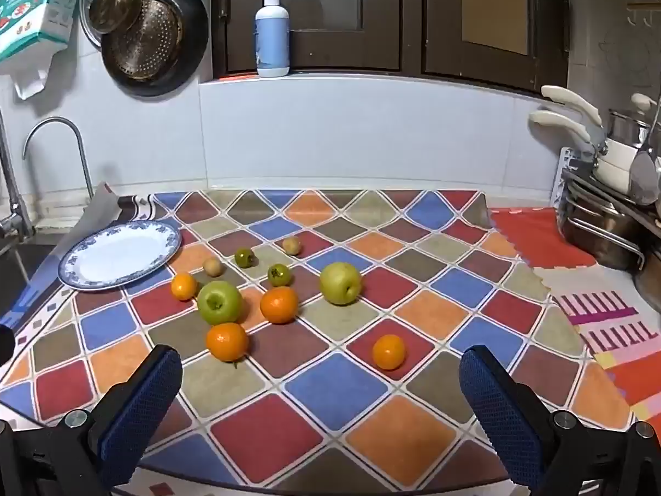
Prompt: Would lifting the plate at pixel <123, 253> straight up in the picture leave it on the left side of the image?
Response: yes

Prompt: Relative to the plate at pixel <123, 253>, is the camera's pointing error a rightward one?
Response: yes

